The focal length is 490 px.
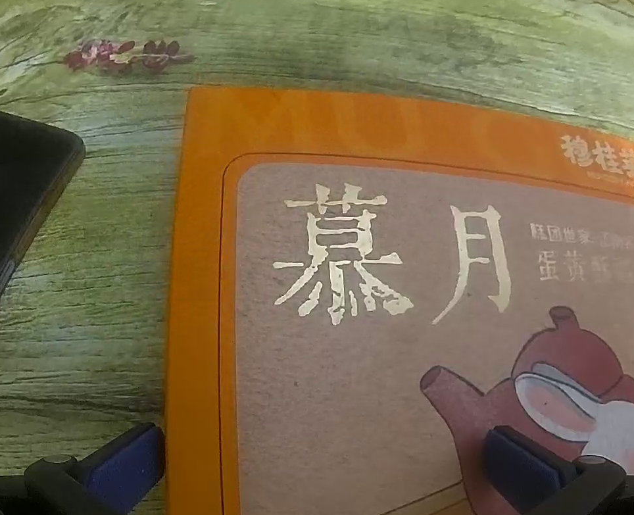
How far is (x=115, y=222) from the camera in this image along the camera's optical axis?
0.198 meters

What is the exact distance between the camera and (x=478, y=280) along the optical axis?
0.550 ft

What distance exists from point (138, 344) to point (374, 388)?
3.61 inches

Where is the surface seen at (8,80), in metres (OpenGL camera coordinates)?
(-0.172, 0.104, -0.226)

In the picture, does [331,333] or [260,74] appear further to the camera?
[260,74]

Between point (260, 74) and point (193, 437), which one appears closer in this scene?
point (193, 437)

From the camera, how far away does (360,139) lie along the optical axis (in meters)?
0.185

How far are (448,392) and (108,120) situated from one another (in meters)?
0.195

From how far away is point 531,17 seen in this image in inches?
12.31

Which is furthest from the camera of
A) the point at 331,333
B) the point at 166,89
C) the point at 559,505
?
the point at 166,89

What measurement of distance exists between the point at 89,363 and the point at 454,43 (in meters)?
0.266

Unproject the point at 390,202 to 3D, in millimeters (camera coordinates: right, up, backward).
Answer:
(26, 20, -175)

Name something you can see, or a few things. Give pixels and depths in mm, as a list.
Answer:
- table (259, 33): 258 mm

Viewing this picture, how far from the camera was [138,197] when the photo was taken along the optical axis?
204mm

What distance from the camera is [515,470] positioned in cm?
11.3

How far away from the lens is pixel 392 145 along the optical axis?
0.609ft

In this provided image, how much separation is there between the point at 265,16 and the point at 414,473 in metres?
0.251

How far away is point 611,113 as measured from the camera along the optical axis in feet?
0.923
